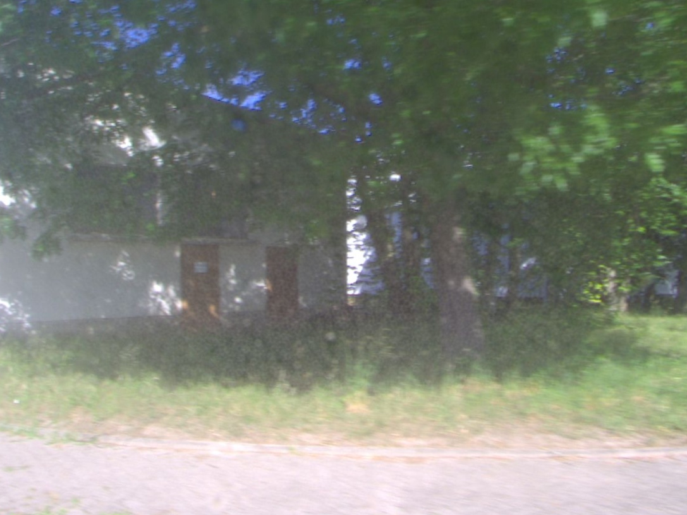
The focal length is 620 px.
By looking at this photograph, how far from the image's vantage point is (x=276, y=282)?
14.6 meters

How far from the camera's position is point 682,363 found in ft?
27.4

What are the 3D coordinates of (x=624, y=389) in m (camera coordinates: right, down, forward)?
(2.72, 1.24, 6.16)

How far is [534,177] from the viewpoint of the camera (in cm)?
424

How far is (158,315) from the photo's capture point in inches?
495

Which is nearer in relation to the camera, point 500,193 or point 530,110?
point 530,110

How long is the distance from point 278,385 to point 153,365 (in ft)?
6.67

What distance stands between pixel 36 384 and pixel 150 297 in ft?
19.7

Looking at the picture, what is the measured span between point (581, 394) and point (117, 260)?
900 cm

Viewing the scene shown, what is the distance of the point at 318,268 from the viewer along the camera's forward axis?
1545 cm

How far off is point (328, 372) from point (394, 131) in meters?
2.73

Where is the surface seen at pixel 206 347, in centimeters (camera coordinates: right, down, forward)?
(-196, 124, 878)

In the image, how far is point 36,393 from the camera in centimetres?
635

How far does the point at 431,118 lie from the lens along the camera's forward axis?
4645 millimetres

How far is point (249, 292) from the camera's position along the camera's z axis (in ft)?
46.2

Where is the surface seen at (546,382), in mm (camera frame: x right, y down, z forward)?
(2183, 1301, 6792)

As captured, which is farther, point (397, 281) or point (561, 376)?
point (397, 281)

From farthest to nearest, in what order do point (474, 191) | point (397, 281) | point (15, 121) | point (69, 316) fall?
point (397, 281) → point (69, 316) → point (15, 121) → point (474, 191)

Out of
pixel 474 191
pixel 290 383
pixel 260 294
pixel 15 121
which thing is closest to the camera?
pixel 474 191

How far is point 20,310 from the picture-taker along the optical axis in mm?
10804

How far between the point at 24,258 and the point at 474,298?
320 inches

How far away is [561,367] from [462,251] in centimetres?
172

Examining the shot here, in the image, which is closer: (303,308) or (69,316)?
(69,316)
